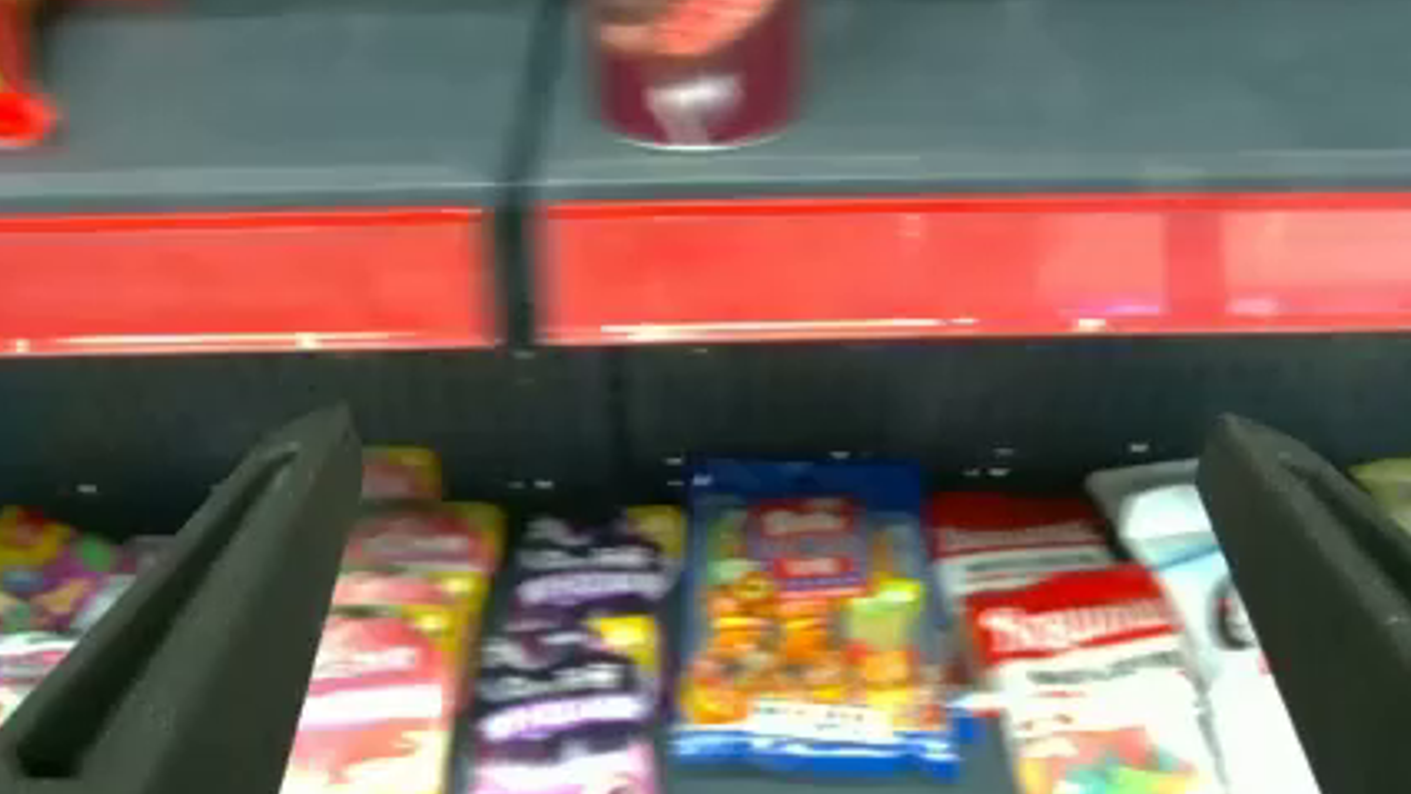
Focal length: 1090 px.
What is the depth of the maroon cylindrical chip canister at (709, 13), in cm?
31.3
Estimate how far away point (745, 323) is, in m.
0.317
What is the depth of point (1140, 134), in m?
0.335
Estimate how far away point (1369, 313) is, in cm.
31.8
